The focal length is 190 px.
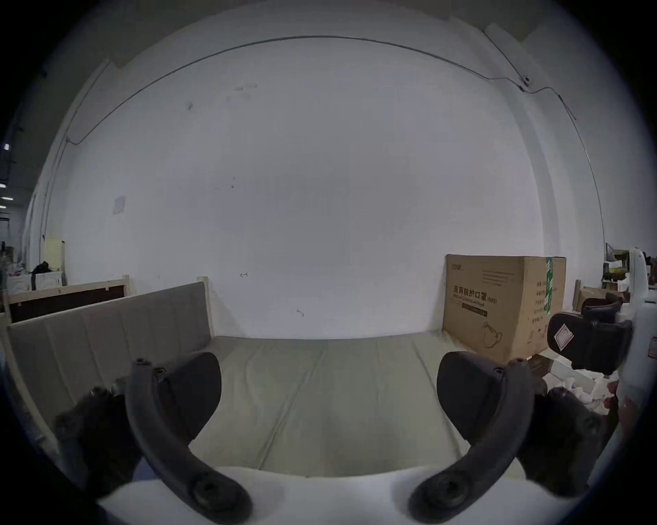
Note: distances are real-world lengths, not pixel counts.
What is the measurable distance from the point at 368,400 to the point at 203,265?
117.2 cm

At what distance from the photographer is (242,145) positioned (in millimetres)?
1057

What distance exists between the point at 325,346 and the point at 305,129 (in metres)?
1.334

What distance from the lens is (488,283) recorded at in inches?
29.32

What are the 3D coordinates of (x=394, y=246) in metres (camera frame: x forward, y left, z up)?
(1.111, -0.389, 0.103)

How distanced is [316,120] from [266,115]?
1.169 feet

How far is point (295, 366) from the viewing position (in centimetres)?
78.6

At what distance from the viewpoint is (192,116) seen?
102.9 cm

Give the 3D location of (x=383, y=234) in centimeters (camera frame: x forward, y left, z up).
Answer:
(110.6, -32.1, 16.8)

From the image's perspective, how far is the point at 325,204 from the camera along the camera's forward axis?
1089mm

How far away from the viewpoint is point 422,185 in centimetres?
109.1

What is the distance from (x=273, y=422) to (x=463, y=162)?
70.73 inches

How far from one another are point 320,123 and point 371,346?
1.400 metres

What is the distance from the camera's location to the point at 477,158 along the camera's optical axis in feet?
3.522

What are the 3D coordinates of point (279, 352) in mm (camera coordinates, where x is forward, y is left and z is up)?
(923, 257, -462)

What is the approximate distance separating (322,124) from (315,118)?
0.079 metres

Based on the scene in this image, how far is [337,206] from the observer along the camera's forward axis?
1091 millimetres

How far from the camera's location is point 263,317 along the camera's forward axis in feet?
3.619
